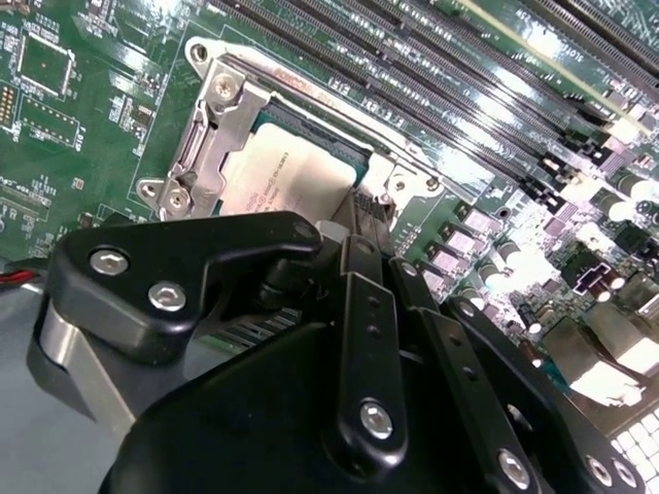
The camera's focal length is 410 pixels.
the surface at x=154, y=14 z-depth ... 12.9 centimeters.
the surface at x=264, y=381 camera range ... 6.9 centimeters.
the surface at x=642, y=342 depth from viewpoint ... 15.6 centimeters.
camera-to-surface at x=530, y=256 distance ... 16.9 centimeters.
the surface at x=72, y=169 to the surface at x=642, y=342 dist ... 22.9 centimeters.
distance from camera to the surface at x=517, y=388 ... 9.7 centimeters.
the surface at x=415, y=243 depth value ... 16.7 centimeters.
